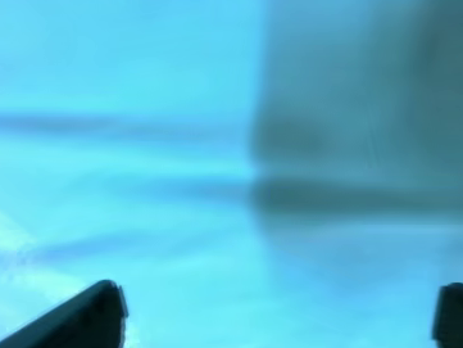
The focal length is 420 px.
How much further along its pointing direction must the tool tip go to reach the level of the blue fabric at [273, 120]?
8.0 centimeters
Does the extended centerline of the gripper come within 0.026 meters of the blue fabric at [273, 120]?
Yes
